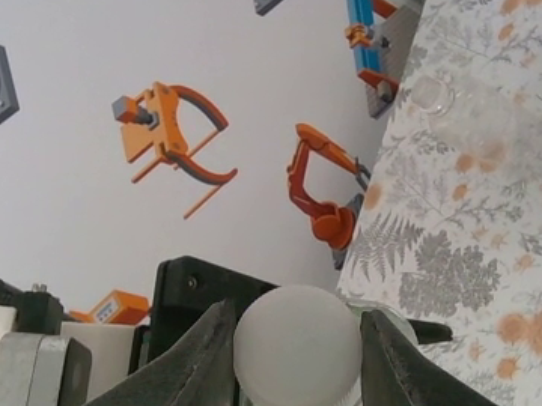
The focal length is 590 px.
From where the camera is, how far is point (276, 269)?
0.883 m

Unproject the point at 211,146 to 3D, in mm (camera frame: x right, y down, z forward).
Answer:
(-81, -77, 834)

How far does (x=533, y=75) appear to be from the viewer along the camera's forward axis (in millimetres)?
643

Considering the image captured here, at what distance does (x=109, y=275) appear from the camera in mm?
779

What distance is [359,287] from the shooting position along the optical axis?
0.800 m

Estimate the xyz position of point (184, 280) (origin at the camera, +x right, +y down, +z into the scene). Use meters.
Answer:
(-0.035, 0.032, 0.245)

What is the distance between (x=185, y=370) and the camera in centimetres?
9.8

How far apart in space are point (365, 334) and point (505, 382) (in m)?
0.475

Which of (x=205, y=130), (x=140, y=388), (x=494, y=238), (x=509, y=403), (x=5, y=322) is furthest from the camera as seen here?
(x=205, y=130)

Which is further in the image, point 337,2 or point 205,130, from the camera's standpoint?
point 337,2

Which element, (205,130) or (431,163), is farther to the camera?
(205,130)

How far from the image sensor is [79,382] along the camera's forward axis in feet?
0.691

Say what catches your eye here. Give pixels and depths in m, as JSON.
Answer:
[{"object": "white bottle cap", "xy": [297, 336], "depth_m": 0.139}]

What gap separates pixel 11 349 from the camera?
0.201 metres

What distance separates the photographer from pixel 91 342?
0.791 ft

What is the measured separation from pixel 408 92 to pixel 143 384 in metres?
0.815

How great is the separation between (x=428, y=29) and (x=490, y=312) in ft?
1.498

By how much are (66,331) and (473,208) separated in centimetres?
52.2
